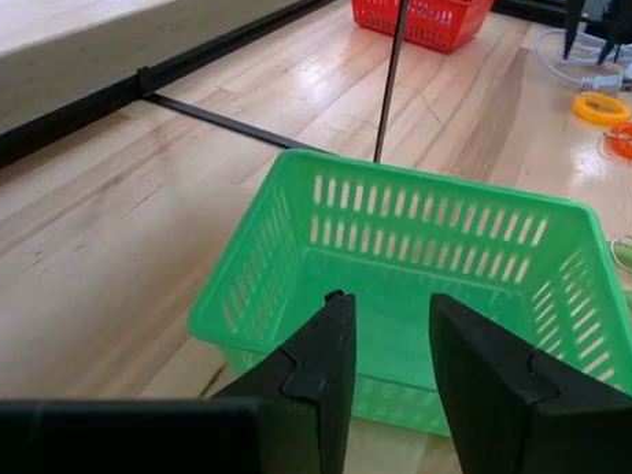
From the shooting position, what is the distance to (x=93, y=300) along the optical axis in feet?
0.75

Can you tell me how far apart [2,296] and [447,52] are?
458mm

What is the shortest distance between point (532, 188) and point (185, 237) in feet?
0.79

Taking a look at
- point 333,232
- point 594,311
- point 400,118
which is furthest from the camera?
point 400,118

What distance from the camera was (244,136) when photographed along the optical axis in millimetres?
346

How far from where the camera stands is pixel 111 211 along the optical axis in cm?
27.7

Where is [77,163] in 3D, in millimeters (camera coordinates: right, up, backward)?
(-160, 49, -312)

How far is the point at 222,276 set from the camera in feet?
0.56

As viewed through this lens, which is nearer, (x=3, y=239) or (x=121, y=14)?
(x=121, y=14)

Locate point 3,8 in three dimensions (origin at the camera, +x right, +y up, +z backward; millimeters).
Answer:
(-63, 47, -96)

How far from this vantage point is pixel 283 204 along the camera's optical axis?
223 millimetres

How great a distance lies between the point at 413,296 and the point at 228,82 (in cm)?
27.9

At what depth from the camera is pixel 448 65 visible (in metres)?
0.47

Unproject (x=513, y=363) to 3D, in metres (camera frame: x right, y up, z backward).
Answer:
(0.031, -0.020, -0.066)

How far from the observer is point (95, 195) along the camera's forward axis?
289mm

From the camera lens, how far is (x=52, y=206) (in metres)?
0.28

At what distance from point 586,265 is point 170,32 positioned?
7.21 inches

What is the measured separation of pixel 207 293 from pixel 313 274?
8.8cm

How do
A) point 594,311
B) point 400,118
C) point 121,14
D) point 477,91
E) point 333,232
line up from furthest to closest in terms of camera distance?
point 477,91 → point 400,118 → point 333,232 → point 594,311 → point 121,14

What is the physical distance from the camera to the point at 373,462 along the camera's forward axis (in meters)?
0.17

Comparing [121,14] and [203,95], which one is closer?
[121,14]

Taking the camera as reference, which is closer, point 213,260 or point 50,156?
point 213,260

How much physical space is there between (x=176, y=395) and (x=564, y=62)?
0.52 meters
